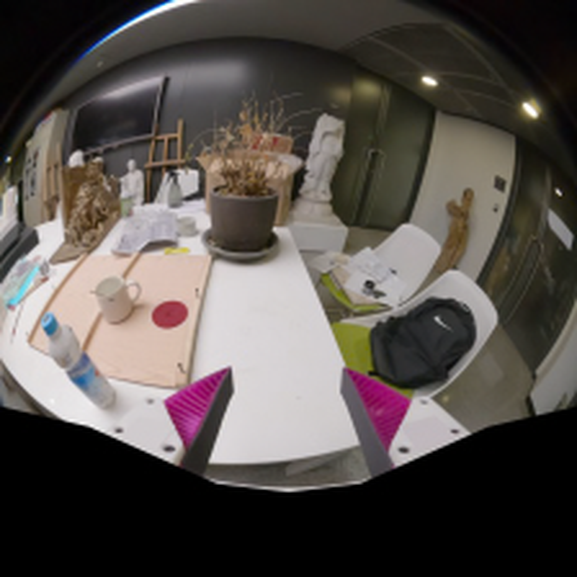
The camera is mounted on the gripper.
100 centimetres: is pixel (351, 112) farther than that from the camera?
Yes.
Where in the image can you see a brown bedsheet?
No brown bedsheet in view.
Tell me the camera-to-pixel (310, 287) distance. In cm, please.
About 66 centimetres.
